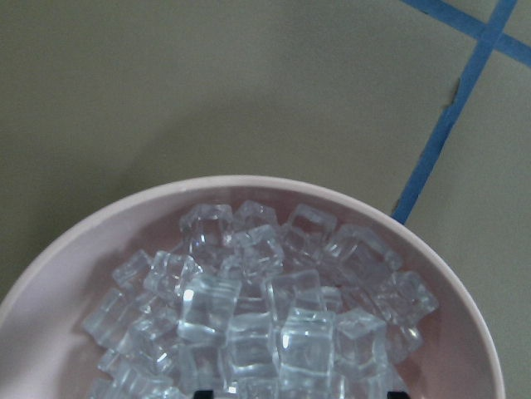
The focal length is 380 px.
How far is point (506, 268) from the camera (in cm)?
24.2
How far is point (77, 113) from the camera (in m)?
0.223
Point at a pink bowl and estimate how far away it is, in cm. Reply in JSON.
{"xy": [48, 357], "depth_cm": 17.6}
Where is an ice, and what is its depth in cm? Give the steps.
Location: (211, 295)
Endpoints: (201, 342), (214, 277)
Size in pixels = √((214 − 201)² + (342 − 277)²) = 66 px
True size ≈ 3.1 cm
Depth = focal length × true size / size in pixels = 380 × 3.1 / 66 = 17.8 cm
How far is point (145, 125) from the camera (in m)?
0.225
